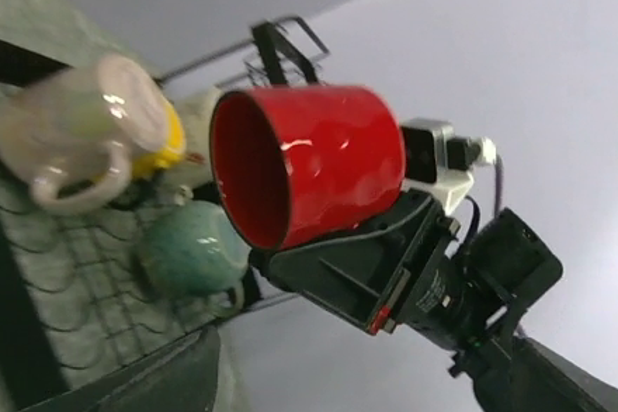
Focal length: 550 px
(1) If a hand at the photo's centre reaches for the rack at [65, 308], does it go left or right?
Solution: left
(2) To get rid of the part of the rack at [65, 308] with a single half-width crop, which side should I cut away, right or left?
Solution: left
